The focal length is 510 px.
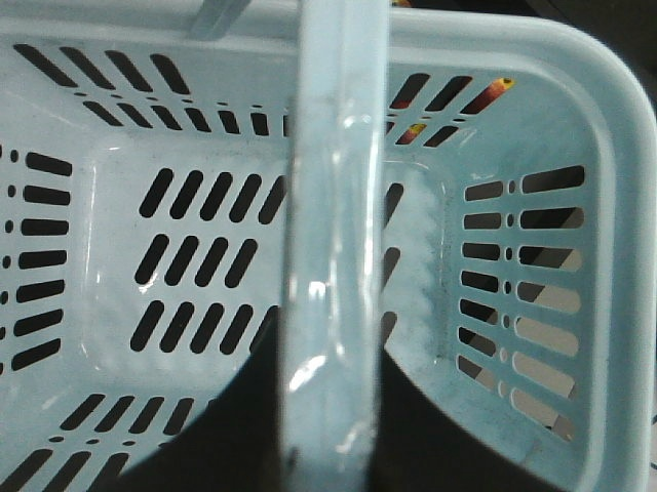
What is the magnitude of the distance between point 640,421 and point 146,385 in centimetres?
25.7

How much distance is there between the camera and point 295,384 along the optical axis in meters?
0.071

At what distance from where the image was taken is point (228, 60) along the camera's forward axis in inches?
7.68

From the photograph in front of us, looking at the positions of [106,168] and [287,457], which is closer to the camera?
[287,457]

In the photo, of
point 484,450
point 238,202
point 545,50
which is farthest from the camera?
point 238,202

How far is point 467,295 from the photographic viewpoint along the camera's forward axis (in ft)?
0.974

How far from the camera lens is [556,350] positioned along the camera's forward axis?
0.200 meters

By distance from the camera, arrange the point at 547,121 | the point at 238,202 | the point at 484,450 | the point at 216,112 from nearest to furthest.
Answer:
the point at 484,450 → the point at 547,121 → the point at 216,112 → the point at 238,202

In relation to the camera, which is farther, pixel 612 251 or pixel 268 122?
pixel 268 122

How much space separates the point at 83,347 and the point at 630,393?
28.9 centimetres

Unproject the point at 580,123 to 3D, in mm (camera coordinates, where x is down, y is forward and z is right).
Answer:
(-39, 194, 100)

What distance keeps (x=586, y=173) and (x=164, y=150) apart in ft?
0.784

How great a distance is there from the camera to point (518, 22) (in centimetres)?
17.1

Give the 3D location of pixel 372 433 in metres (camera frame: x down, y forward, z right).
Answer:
(0.029, 0.071, 0.008)

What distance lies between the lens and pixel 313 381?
71 mm

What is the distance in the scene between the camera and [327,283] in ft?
0.243

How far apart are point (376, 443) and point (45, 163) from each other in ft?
0.849

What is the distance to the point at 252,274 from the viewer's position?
311 millimetres

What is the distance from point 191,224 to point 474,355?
7.15 inches

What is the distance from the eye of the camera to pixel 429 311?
1.040ft

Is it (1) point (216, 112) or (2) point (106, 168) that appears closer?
(1) point (216, 112)

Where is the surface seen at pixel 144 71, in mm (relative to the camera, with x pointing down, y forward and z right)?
(-64, 211, -72)
